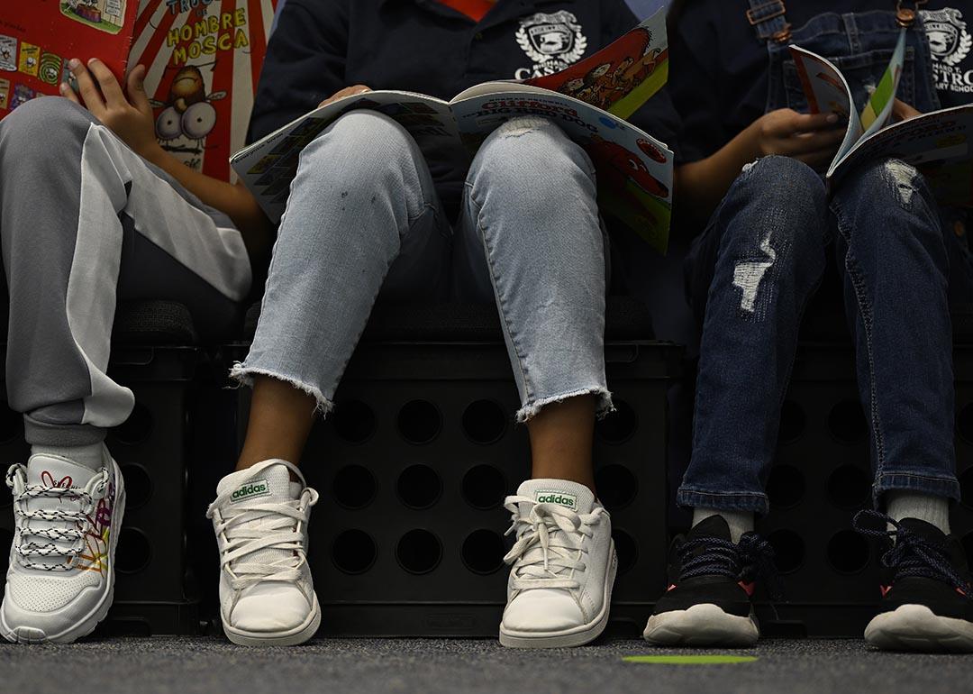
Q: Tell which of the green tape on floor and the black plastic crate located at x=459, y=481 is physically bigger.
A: the black plastic crate
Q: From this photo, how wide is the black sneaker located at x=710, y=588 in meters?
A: 0.08m
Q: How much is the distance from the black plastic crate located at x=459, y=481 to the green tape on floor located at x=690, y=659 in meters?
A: 0.29m
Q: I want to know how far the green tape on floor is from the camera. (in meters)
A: 1.16m
